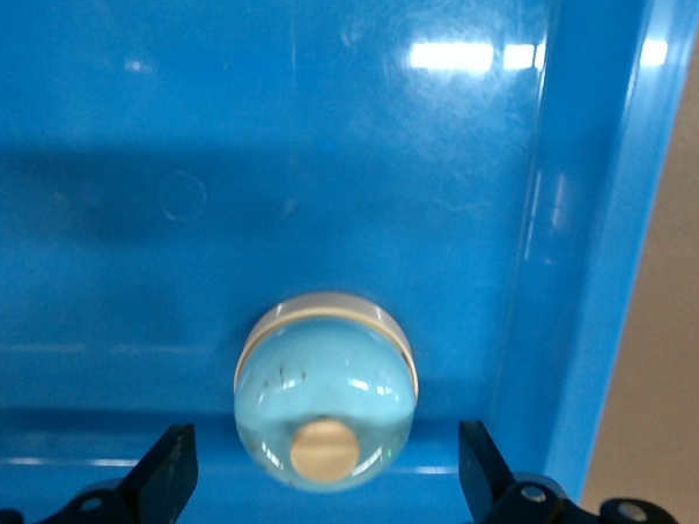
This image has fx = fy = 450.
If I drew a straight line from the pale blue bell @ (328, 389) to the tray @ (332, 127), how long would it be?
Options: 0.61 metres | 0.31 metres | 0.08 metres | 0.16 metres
0.08 metres
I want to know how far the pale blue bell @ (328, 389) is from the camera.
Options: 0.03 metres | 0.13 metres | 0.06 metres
0.13 metres
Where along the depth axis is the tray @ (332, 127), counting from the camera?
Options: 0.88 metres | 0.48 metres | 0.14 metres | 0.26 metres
0.14 metres
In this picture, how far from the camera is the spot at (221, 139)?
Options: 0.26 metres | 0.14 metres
0.14 metres
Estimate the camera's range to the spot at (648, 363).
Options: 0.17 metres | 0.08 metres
0.17 metres
